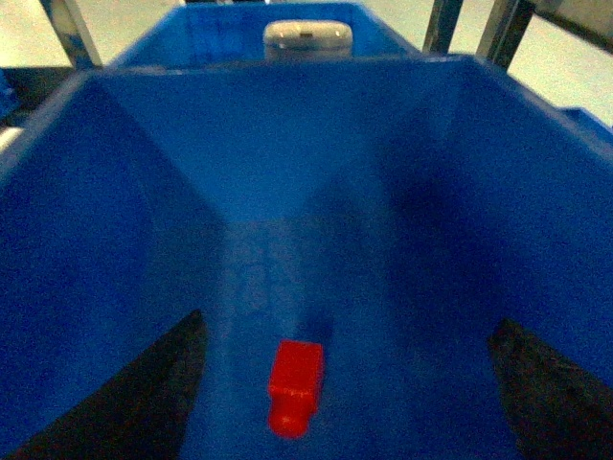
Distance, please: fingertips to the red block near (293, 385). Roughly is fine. around 15cm
